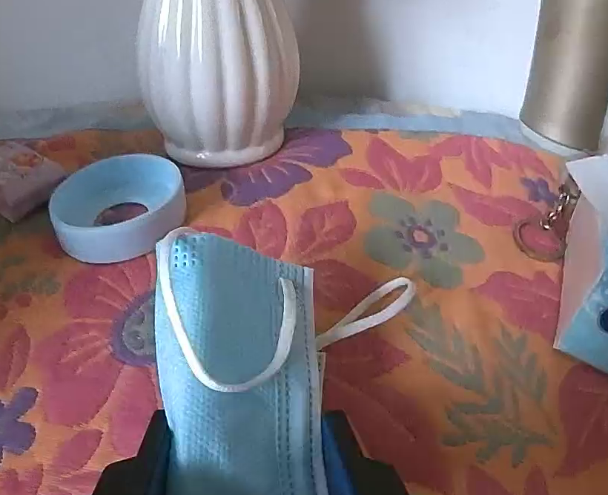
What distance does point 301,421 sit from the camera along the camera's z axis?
0.344 feet

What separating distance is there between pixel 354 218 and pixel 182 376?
13.7cm

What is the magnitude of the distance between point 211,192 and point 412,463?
0.164 metres

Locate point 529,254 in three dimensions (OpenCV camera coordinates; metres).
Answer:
(0.112, 0.000, 0.208)

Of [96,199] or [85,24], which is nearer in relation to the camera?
[96,199]

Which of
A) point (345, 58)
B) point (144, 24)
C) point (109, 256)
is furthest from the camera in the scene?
point (345, 58)

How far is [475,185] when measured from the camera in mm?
250

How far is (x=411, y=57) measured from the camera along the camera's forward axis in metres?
0.333

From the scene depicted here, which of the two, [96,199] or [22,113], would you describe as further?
[22,113]

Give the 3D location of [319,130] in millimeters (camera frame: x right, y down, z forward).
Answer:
(11, -76, 290)

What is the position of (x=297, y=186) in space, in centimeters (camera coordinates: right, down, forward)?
(-0.3, -3.2, 23.9)

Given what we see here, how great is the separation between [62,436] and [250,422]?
0.251 ft

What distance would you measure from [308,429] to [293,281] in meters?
0.039

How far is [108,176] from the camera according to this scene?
225 mm

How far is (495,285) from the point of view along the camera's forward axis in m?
0.192

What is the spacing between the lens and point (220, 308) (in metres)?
0.110

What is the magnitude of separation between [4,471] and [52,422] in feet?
0.083

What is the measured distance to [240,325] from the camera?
109 mm

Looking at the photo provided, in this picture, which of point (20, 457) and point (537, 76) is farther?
point (537, 76)

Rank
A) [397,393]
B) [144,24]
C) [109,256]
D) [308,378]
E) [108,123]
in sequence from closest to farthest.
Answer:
[308,378] < [397,393] < [109,256] < [144,24] < [108,123]

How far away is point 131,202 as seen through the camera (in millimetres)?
228

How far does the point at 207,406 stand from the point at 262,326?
24mm

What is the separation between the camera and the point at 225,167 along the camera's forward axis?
0.834ft
